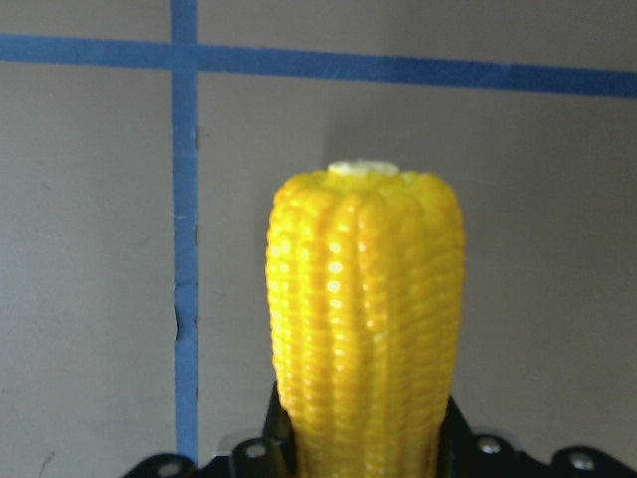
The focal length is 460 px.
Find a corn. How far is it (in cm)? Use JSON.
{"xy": [365, 251], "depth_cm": 10.1}
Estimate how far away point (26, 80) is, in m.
0.178
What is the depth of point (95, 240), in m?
0.193
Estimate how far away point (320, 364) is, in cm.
11.0
